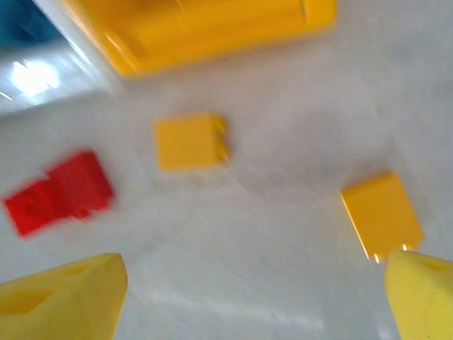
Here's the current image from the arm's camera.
Which way should the camera turn, left or right, for the red brick at x=62, y=190 to still be visible after whatever is at the centre of the current view has left the frame?
A: right B: left
B
For a person facing the camera, which one is on their left, the red brick at x=62, y=190 or the yellow brick at x=190, y=141?
A: the red brick B: the yellow brick
B
